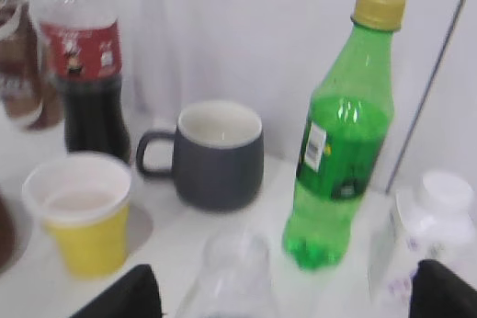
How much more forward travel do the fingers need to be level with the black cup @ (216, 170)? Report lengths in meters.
Around 0.281 meters to go.

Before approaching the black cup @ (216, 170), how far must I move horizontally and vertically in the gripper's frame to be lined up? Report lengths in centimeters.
Shift 6.0 centimeters left and 6.6 centimeters down.

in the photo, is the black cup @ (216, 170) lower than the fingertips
No.

